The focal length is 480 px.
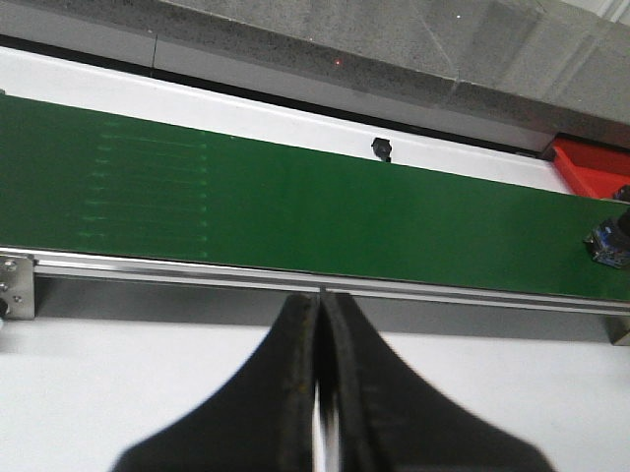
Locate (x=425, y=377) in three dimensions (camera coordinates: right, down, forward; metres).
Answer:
(0.092, 0.137, 0.408)

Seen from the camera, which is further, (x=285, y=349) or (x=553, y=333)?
(x=553, y=333)

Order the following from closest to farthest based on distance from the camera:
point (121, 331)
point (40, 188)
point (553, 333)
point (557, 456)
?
point (40, 188) < point (121, 331) < point (557, 456) < point (553, 333)

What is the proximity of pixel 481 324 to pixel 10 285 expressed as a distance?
39.5 cm

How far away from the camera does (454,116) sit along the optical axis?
2.249 feet

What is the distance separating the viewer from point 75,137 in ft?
1.220

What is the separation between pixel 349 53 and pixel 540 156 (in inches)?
14.80

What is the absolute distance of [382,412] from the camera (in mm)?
69

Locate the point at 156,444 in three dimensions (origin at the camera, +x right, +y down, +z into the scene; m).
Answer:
(-0.020, 0.029, 0.060)

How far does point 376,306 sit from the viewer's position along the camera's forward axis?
1.469 feet

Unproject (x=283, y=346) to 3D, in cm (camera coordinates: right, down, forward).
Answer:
(-0.6, 2.6, 9.3)

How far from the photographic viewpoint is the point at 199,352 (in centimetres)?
35.8

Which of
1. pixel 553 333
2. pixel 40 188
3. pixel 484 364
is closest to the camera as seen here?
pixel 40 188

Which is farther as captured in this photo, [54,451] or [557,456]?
[557,456]

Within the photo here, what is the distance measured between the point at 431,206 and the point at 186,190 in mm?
227

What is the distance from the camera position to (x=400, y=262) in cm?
39.1

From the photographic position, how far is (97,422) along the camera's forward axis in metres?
0.303

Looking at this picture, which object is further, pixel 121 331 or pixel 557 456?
pixel 557 456

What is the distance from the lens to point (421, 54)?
25.71 inches

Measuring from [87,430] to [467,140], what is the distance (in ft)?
1.998

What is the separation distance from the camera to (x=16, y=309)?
1.058 ft

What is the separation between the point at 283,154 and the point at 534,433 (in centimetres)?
31.9

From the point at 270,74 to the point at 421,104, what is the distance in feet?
0.692
